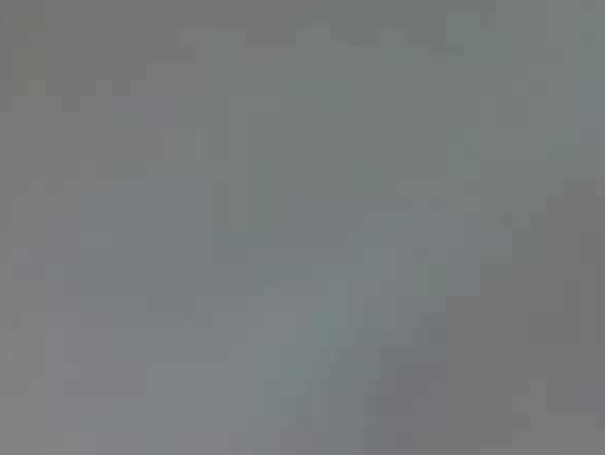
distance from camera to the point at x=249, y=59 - 201 millimetres
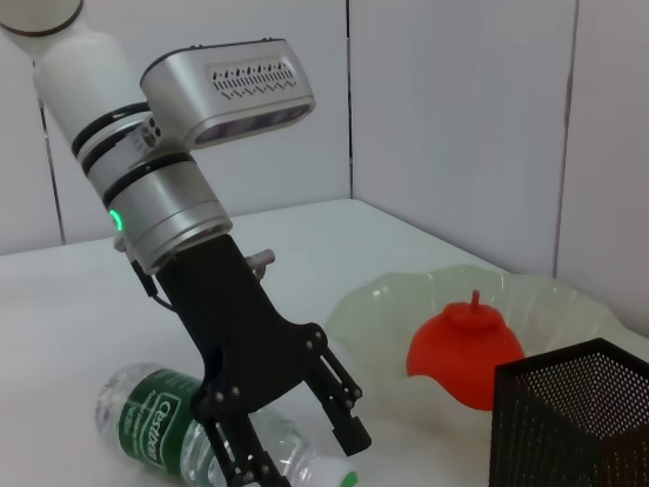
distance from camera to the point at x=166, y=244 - 344 millimetres
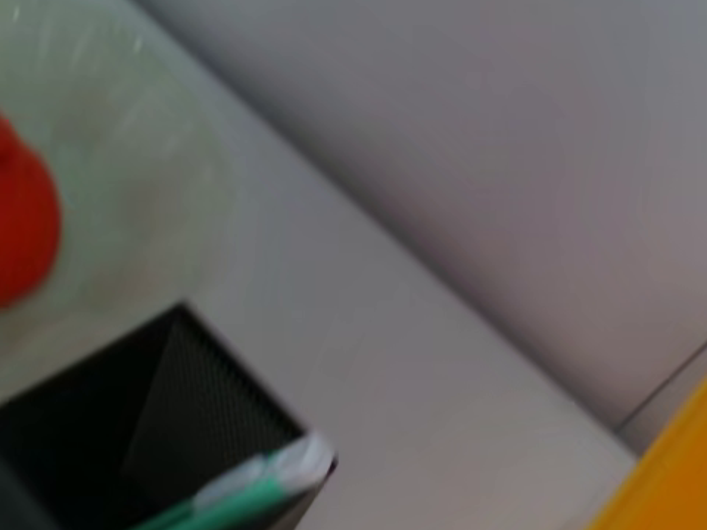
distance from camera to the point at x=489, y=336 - 475 millimetres
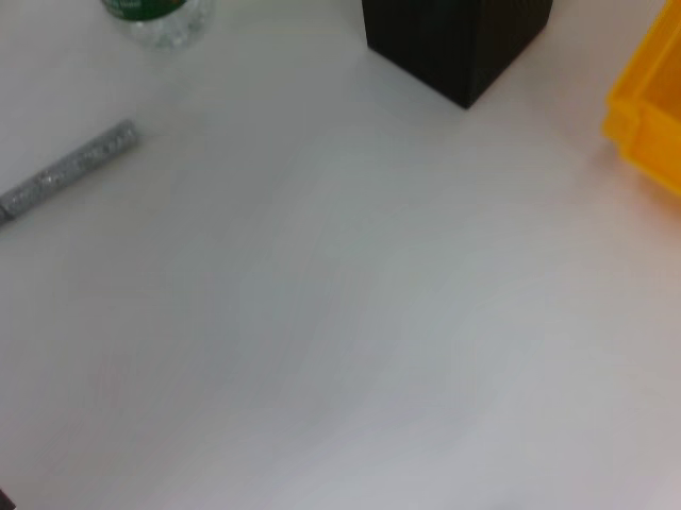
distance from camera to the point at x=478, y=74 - 321 millimetres
